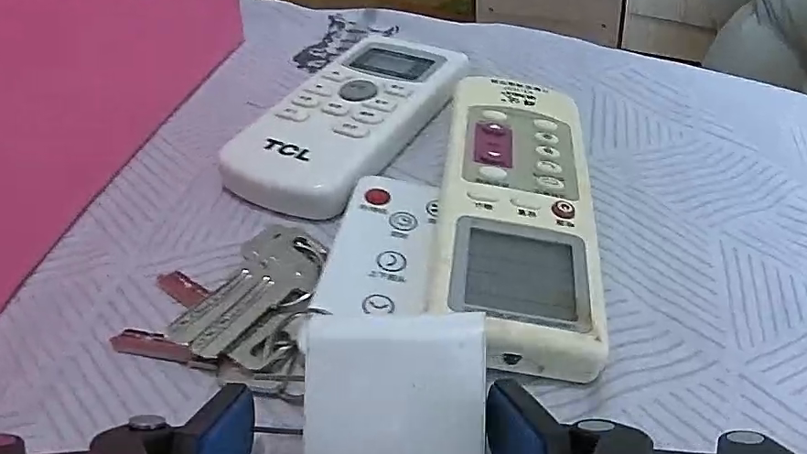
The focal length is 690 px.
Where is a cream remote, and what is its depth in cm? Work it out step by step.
Position in the image: (520, 223)
Opposite edges: (435, 220), (597, 235)
Span in pixels = sqrt((597 - 435)^2 + (235 - 220)^2) = 163 px
Actual span: about 5.2 cm
Depth = focal length * actual span / span in pixels = 690 * 5.2 / 163 = 22.0 cm
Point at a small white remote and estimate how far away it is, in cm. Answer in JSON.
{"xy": [382, 260], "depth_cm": 22.0}
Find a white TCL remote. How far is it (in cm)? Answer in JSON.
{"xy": [346, 123], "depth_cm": 26.5}
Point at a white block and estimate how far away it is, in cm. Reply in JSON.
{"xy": [393, 416], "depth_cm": 13.0}
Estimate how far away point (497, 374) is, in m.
0.19
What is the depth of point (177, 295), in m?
0.22
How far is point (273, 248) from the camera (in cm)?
22.8
